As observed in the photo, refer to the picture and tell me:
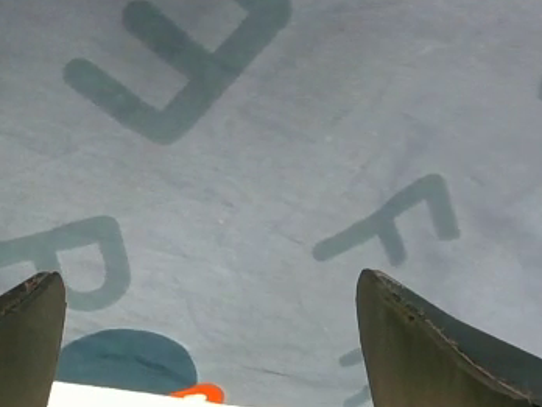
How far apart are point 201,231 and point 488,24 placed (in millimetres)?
115

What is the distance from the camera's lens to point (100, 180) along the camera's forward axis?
0.620ft

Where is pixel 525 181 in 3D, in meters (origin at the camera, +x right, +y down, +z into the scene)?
(0.098, -0.008, 0.248)

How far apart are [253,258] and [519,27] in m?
0.118

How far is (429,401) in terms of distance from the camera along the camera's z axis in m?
0.101

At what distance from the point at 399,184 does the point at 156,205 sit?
90 millimetres

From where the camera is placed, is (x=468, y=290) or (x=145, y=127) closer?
(x=145, y=127)

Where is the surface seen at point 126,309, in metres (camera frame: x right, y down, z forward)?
(-0.055, 0.040, 0.226)

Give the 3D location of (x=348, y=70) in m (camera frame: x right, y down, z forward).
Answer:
(0.023, -0.041, 0.193)

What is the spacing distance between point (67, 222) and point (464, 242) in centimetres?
16.1

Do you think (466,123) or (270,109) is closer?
(270,109)

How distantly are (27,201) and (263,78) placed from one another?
83 millimetres

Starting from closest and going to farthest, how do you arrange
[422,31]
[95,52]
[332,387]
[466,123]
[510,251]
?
[95,52], [422,31], [466,123], [510,251], [332,387]

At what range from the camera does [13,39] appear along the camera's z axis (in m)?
0.155

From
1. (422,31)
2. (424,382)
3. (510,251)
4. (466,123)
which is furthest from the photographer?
(510,251)

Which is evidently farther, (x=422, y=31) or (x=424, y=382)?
(x=422, y=31)

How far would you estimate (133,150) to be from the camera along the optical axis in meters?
0.186

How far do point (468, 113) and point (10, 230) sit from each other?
15.9cm

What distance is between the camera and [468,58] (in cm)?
20.4

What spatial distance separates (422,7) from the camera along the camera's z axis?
18.7cm

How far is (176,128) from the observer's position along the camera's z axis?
18.6 centimetres

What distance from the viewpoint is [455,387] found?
0.090 m

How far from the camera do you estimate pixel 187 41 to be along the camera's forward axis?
0.559 feet
